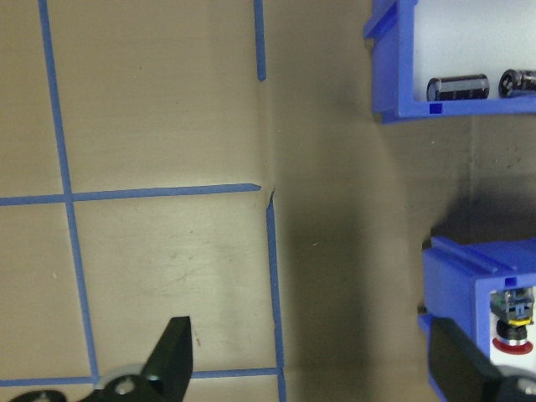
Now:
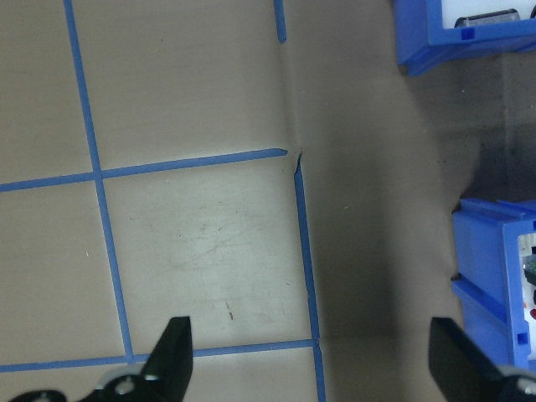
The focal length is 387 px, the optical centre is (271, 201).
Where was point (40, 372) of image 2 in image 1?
[2, 388]
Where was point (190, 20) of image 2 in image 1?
[171, 50]
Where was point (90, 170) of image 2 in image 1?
[61, 192]
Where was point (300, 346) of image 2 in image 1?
[265, 373]
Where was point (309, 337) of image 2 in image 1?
[274, 365]
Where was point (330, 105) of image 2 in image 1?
[305, 146]
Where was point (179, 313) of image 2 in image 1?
[146, 337]
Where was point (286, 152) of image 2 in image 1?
[260, 188]
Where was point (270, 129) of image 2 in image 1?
[245, 164]
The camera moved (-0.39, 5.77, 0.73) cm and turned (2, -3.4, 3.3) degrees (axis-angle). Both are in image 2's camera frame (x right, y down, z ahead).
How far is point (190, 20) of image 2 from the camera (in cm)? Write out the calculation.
Same point in image 1: (171, 50)
Lens distortion: small
With the camera's turn undone = (171, 50) rotated by (-2, 3.4, -3.3) degrees = (188, 72)
Disparity in y = 72 - 20 = 52 px
Pixels from centre = 72 - 201 = -129 px
Depth = (focal length · move down - pixels from centre · move ahead) / disparity = (387 · 5.77 - (-129) · 0.73) / 52 = (2232.99 - (-94.17)) / 52 = 2327.16 / 52 = 44.8 cm
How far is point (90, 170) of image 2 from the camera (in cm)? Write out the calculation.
Same point in image 1: (61, 192)
Lens distortion: small
With the camera's turn undone = (61, 192) rotated by (-2, 3.4, -3.3) degrees = (90, 217)
Disparity in y = 217 - 170 = 47 px
Pixels from centre = 217 - 201 = 16 px
Depth = (focal length · move down - pixels from centre · move ahead) / disparity = (387 · 5.77 - 16 · 0.73) / 47 = (2232.99 - 11.68) / 47 = 2221.31 / 47 = 47.3 cm
